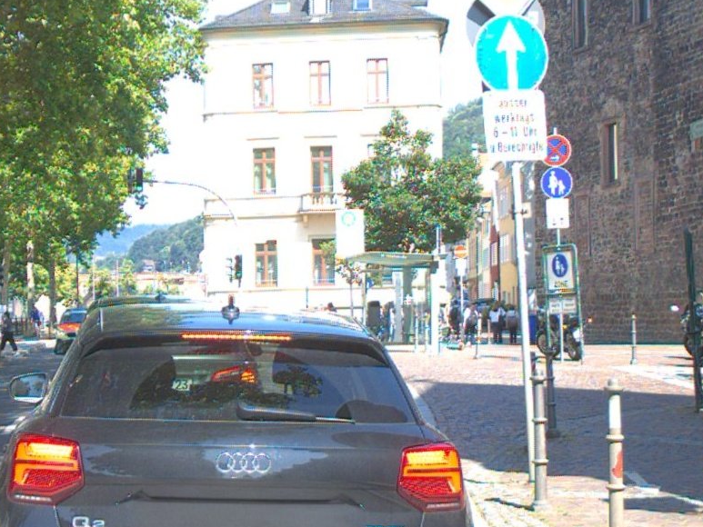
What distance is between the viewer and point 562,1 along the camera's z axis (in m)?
54.4

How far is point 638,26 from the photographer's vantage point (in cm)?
4785

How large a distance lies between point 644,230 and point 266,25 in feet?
87.8

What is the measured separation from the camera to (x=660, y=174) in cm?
4668

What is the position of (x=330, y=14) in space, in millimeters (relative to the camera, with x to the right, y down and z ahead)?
(-1020, -11126, 69696)

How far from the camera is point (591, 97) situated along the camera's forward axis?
51701 millimetres

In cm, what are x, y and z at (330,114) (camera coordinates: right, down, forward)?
(-99, -660, 6922)

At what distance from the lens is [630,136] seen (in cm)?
4861

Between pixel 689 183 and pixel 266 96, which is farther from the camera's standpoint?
pixel 266 96

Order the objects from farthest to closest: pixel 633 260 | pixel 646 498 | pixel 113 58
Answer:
pixel 633 260 → pixel 113 58 → pixel 646 498

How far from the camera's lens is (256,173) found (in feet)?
228

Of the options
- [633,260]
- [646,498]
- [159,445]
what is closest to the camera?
[159,445]

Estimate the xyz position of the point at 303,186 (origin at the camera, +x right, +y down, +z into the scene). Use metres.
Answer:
(-2.30, -3.41, 69.16)

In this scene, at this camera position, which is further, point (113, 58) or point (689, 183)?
point (689, 183)

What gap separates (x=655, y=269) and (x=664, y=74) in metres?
5.74

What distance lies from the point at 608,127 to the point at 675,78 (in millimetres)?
5154

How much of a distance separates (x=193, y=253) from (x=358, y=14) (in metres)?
13.2

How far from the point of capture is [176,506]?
4893 mm

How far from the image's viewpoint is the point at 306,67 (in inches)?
2730

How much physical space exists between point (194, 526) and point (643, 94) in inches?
1749

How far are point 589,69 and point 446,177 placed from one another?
9741 millimetres

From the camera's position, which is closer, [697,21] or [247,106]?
[697,21]

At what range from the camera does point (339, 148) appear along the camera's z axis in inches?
2723
